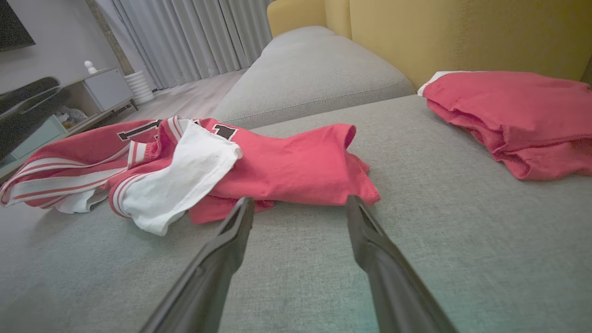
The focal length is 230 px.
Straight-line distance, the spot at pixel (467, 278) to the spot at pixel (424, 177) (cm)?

About 8.8 cm

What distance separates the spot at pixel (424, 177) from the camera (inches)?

About 7.5 in

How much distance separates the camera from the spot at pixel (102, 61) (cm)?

About 259.1 cm

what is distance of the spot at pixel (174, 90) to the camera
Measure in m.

About 3.139 m

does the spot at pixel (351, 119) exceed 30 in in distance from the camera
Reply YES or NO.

NO

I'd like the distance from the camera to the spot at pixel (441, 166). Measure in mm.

About 197 mm

